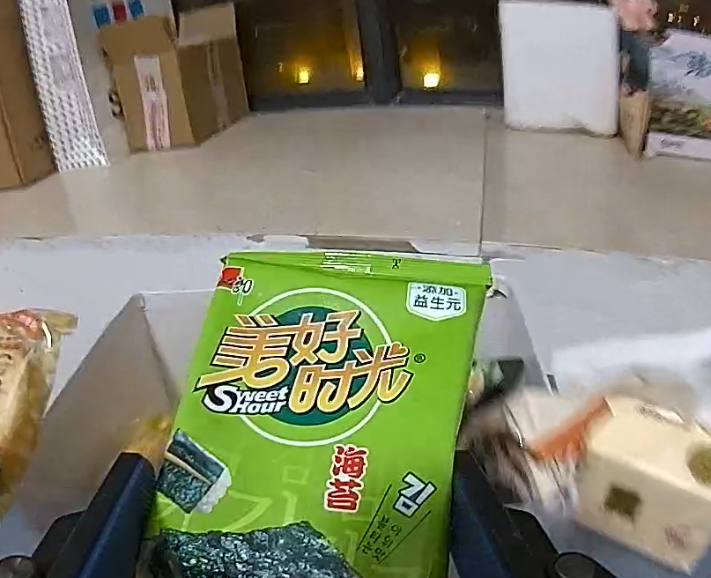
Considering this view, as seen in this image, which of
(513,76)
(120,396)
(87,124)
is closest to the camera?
(120,396)

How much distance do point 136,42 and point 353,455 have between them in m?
0.772

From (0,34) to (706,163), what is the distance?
98.9cm

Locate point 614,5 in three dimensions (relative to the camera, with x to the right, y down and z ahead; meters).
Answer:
(0.392, -0.417, 0.655)

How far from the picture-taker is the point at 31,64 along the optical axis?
681 mm

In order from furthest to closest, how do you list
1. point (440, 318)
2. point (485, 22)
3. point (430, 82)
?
1. point (430, 82)
2. point (485, 22)
3. point (440, 318)

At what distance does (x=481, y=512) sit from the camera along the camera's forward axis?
0.303 ft

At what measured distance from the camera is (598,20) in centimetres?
59.1

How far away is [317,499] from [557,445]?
0.143 meters

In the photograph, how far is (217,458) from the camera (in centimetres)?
11.0

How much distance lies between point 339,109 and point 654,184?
546 millimetres

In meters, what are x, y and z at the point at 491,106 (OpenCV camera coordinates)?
(0.227, -0.300, 0.839)

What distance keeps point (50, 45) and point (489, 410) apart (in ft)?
2.591

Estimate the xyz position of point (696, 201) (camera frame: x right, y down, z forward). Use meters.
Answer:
(0.349, -0.093, 0.468)

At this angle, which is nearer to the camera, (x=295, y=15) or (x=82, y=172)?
(x=82, y=172)

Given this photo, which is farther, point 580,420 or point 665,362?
point 665,362

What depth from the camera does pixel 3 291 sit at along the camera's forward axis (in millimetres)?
571

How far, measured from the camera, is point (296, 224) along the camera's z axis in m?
0.466

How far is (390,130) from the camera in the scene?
72.9 centimetres

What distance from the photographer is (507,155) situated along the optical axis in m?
0.604

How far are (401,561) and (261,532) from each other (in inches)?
1.12

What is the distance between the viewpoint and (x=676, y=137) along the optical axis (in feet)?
1.901

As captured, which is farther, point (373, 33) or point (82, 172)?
point (373, 33)
